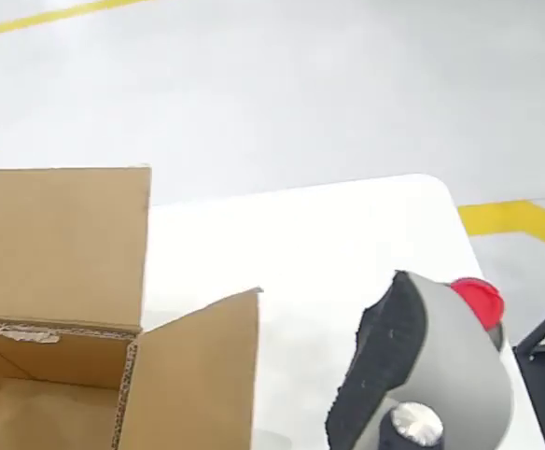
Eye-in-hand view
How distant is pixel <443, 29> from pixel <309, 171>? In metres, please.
0.92 metres

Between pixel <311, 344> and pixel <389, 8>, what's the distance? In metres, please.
1.95 metres

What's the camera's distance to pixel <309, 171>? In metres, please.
1.50 metres

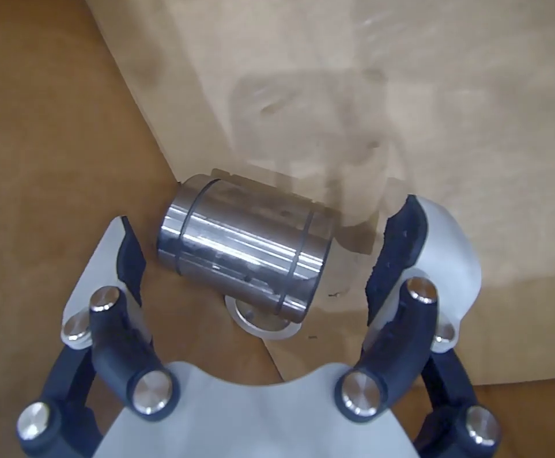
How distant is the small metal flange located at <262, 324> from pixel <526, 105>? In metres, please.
0.17 metres

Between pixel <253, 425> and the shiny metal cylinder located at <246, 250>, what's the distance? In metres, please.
0.06 metres

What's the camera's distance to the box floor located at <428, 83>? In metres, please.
0.10 metres

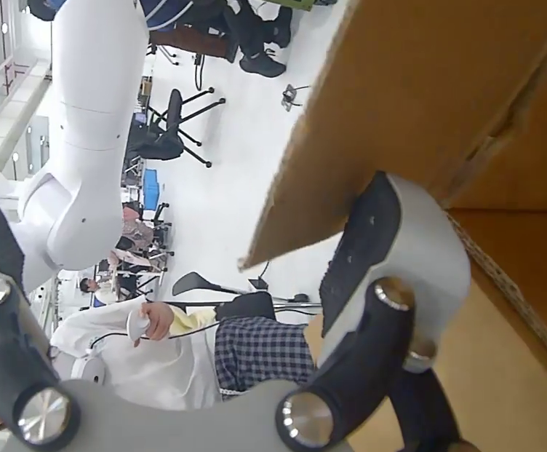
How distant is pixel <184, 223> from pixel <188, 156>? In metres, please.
0.70 metres

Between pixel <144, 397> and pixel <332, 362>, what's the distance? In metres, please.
0.86 metres

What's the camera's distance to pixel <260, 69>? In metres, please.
1.69 metres

